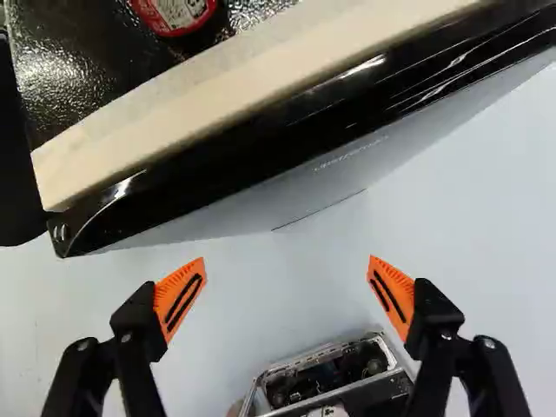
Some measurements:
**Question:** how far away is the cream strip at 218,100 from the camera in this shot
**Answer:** ~13.7 centimeters

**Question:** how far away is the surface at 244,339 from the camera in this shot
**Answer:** ~92.3 centimeters

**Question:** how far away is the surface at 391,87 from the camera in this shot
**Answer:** ~13.9 centimeters

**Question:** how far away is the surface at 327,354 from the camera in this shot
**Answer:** ~82.9 centimeters

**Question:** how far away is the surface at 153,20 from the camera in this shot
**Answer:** ~13.1 centimeters

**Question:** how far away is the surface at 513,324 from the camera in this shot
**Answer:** ~81.7 centimeters

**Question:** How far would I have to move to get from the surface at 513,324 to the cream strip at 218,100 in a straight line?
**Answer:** ~130.0 centimeters

